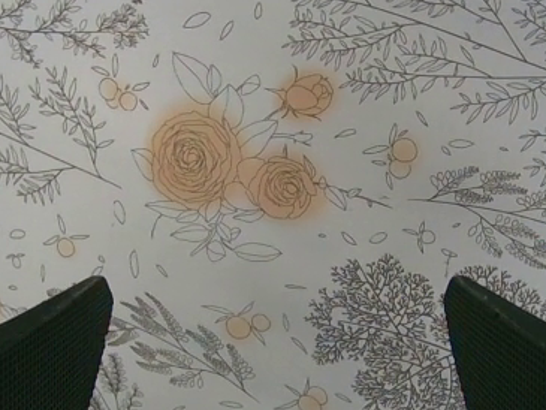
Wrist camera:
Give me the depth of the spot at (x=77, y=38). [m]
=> Estimated at 0.256 metres.
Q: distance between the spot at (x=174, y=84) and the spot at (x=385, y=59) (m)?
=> Best guess: 0.088 metres.
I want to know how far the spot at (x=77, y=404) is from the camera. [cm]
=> The spot at (x=77, y=404) sits about 12.5 centimetres away.
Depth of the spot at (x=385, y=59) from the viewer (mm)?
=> Looks like 231 millimetres.
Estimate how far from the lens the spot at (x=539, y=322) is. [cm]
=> The depth is 11.0 centimetres.
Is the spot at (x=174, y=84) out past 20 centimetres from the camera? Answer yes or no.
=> Yes
